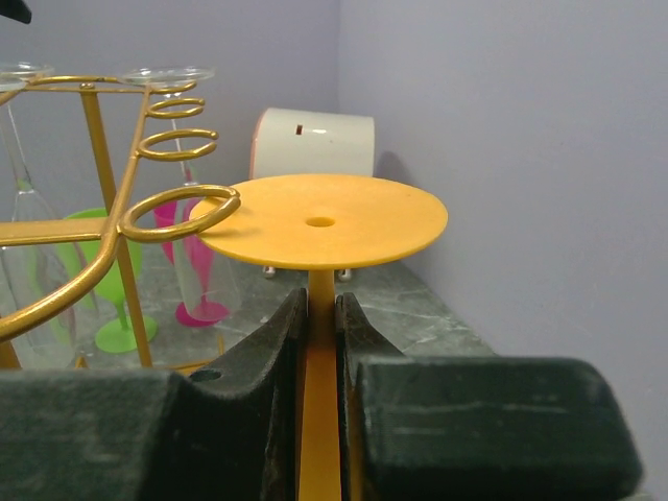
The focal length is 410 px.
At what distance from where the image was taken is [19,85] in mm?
257

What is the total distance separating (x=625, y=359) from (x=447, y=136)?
1.138 feet

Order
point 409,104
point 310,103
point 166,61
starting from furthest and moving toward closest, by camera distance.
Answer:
point 310,103 > point 166,61 > point 409,104

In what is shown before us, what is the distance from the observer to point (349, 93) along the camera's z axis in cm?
81.3

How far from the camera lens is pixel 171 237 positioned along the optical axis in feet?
0.357

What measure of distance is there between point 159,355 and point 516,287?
45.7cm

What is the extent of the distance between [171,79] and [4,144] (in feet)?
1.864

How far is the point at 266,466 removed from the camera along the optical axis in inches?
2.51

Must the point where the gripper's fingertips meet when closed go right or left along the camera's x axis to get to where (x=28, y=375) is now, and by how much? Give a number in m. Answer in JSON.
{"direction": "left", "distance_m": 0.023}

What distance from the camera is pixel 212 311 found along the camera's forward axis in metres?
0.566

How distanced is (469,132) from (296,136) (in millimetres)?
232

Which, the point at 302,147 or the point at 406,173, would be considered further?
the point at 406,173

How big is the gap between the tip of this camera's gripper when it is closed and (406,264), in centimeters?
59.1

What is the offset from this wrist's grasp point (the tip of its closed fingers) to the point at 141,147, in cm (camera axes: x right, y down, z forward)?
(-8.7, -6.2, 3.4)

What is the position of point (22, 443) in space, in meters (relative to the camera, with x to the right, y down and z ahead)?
(-0.023, 0.014, 0.030)

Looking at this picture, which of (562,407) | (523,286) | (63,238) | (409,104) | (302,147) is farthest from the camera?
(409,104)

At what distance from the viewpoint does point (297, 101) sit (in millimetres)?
825

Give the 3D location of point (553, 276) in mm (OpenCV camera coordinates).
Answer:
(236, 32, 455)

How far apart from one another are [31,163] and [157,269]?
279mm

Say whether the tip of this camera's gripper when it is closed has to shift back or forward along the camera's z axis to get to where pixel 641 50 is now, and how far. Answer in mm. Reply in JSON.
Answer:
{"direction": "forward", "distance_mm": 184}

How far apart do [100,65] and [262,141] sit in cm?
33.6

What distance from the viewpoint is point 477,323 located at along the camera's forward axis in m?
0.581

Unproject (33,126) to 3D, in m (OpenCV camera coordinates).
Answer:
(-0.502, -0.197, 0.662)

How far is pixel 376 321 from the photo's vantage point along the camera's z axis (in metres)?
0.594

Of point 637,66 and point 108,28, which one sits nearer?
point 637,66

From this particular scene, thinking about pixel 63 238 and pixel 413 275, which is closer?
pixel 63 238

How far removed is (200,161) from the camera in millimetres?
796
